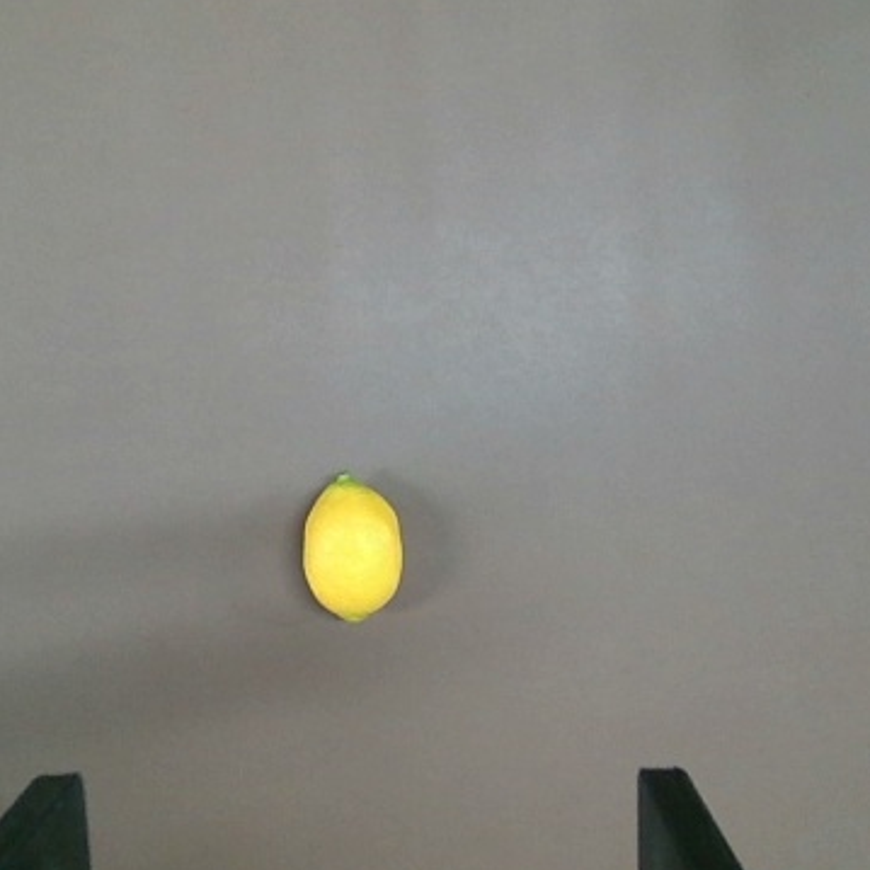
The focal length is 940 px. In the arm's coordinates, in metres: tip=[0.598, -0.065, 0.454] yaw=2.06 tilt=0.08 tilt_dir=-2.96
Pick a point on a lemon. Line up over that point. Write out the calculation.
Lemon: pixel (355, 524)
Going straight down, the gripper lands at: (387, 513)
Error right in the picture: about -0.020 m
Error up in the picture: about -0.005 m
Picture right, in the arm's axes = (cos(yaw), sin(yaw)) = (cos(2.06), sin(2.06)) = (-0.470, 0.883)
Picture up, in the arm's axes = (-sin(yaw), cos(yaw)) = (-0.883, -0.470)
Move = error right * picture right + error up * picture up = -0.020 * (-0.470, 0.883) + (-0.005) * (-0.883, -0.470) = (0.014, -0.015) m
Goal = tip + move = (0.598, -0.065) + (0.014, -0.015) = (0.612, -0.080) m
Distance to move = sqrt(0.014^2 + (-0.015)^2) = 0.021 m
Lined up already (within 0.02 m)? 0.021 >= 0.02, so no
